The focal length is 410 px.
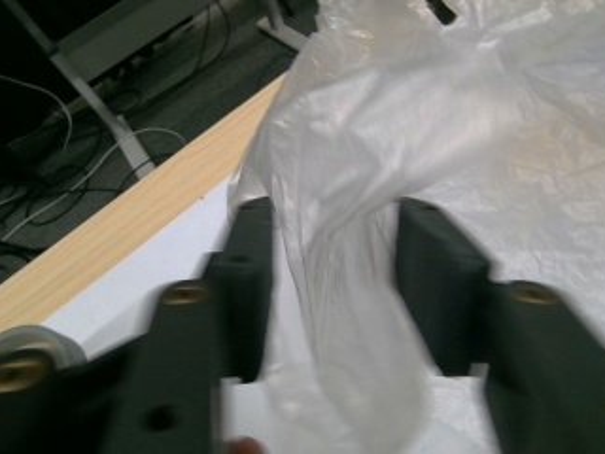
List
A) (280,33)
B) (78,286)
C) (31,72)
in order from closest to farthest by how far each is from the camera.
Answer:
1. (78,286)
2. (31,72)
3. (280,33)

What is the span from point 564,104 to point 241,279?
0.900 feet

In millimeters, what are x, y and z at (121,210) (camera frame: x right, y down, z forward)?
(-173, -15, 394)

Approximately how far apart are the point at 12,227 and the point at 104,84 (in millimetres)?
749

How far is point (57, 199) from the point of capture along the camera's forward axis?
151.6 cm

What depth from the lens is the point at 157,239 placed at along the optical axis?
0.331 metres

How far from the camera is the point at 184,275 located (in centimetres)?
30.2

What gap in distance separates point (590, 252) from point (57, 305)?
0.390m

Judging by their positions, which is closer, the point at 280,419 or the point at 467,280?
the point at 467,280

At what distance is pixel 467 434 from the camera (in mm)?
194

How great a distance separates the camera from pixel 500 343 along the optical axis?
68 mm

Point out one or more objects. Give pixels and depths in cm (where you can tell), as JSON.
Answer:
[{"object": "wooden table", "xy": [95, 246], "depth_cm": 37.6}, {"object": "bag", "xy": [471, 122]}]

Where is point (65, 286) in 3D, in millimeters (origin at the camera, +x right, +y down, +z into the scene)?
(-207, 52, 358)

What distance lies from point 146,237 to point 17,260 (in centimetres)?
133.2

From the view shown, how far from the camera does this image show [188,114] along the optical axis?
1575mm

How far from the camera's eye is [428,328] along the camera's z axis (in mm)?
90

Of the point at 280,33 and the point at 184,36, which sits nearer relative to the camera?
the point at 280,33

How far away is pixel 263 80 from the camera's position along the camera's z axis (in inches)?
61.40
